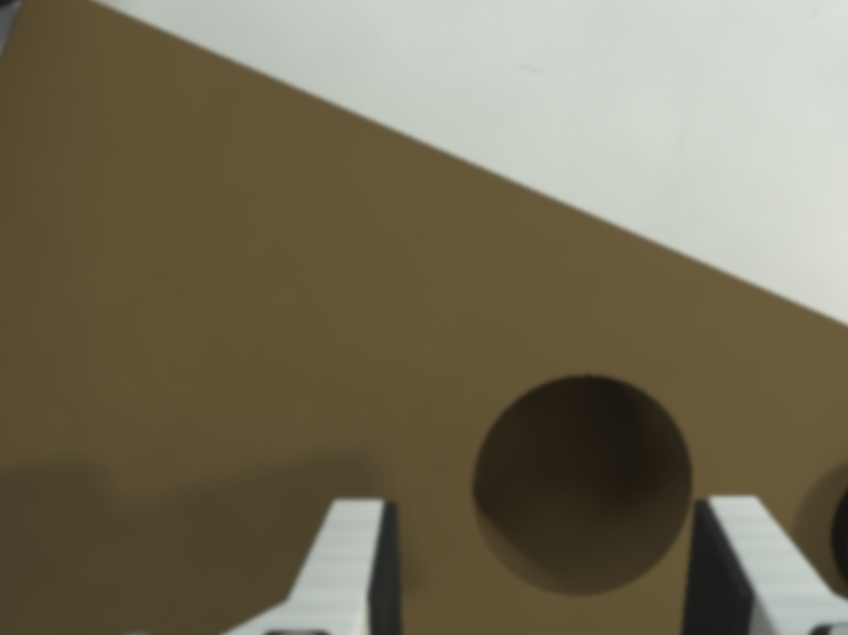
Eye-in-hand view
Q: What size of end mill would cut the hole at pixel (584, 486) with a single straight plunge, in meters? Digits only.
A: 0.040
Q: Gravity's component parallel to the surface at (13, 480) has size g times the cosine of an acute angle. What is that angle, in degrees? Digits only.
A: 90
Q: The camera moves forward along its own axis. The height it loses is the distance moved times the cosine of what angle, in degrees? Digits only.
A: 4
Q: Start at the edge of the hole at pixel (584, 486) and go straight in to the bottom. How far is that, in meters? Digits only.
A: 0.031
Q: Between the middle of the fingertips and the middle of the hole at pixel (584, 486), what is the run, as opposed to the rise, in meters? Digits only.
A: 0.013
